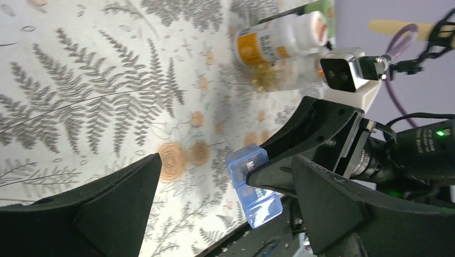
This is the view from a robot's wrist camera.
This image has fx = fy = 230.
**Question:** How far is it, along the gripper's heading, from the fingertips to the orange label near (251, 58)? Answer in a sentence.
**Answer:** Moving straight along its axis, the tool tip reaches the level of the orange label near (251, 58) after 189mm.

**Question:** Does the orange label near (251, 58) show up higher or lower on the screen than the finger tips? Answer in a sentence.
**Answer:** The orange label near (251, 58) is higher in the frame.

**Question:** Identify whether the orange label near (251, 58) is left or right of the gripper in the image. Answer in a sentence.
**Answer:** Aligning the TCP with the orange label near (251, 58) requires a shift to the right.

